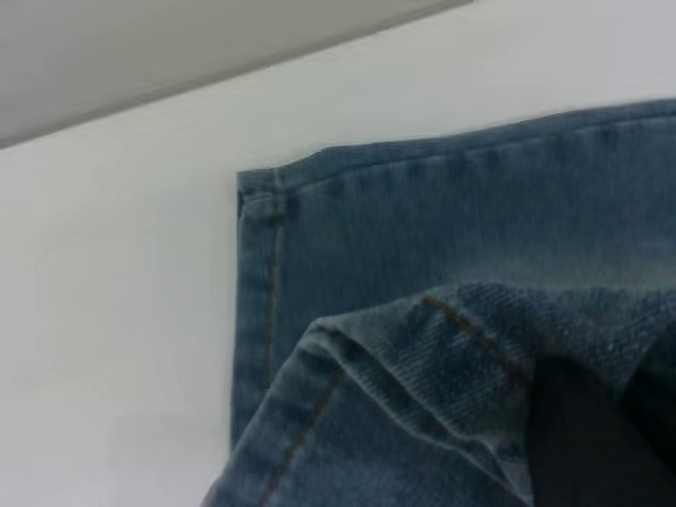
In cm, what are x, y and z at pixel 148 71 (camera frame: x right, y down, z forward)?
(-10.2, -9.9, 34.0)

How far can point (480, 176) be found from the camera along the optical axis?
11.45 inches

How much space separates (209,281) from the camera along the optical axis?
0.965 feet

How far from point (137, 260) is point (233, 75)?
0.349ft

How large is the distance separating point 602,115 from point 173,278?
0.21 metres

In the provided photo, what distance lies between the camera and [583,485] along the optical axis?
85mm

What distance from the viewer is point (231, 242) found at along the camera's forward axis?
11.76 inches

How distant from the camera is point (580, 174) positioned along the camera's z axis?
11.34 inches

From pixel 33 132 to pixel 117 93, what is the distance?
47 mm

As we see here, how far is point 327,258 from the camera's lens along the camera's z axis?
0.29 m

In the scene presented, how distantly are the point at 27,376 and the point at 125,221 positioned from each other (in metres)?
0.08

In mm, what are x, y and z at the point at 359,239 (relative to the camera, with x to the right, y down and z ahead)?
(7, -10, 290)

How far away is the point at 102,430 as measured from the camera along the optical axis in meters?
0.28

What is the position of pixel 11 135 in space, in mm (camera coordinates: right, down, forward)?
(-176, -66, 344)

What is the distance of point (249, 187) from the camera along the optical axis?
11.95 inches

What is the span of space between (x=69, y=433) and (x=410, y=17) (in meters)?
0.26

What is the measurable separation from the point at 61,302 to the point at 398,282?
0.501 feet

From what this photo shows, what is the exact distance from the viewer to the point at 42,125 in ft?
1.14
